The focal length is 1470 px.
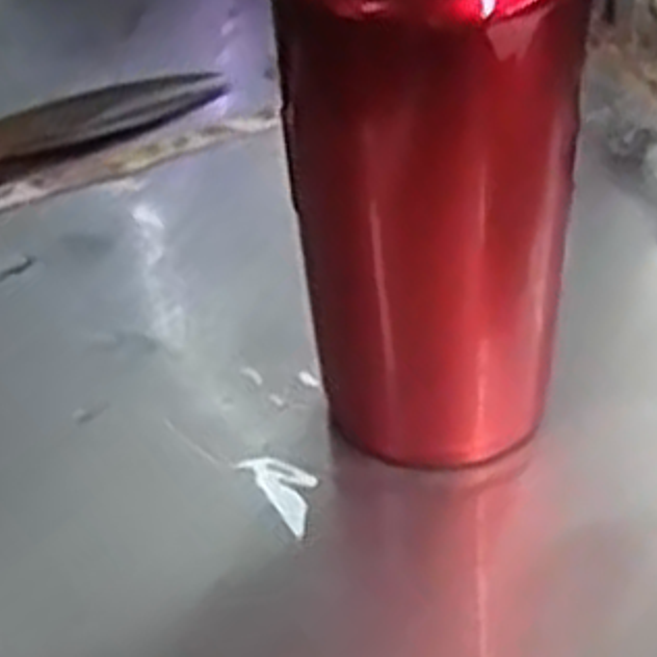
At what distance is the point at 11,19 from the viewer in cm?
69.5

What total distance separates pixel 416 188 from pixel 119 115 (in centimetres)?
23.0

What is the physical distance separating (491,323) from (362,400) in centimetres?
5.4

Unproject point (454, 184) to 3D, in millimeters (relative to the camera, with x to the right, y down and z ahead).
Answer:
(36, -41, 419)

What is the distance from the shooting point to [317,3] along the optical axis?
15.19 inches

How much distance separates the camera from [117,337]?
0.533m

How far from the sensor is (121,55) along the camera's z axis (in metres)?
0.693

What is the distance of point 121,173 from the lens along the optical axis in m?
0.606

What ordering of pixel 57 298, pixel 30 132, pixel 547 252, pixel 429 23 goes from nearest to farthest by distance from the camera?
pixel 429 23 < pixel 547 252 < pixel 57 298 < pixel 30 132

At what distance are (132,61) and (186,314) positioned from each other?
0.652ft

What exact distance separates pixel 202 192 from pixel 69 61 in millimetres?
142

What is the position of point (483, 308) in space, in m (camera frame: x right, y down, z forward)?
(0.047, -0.006, 0.447)

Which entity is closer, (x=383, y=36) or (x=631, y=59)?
(x=383, y=36)

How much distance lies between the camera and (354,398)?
0.480 m

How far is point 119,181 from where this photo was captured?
603 millimetres

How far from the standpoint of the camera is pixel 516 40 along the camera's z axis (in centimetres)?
38.5

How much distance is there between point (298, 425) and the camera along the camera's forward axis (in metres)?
0.497

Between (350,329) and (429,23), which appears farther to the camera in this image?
(350,329)

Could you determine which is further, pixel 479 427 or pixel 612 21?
pixel 612 21

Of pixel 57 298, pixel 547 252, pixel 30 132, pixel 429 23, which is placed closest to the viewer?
pixel 429 23

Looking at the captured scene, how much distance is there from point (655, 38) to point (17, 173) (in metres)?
0.271

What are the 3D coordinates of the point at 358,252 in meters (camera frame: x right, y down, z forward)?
(0.009, -0.022, 0.445)
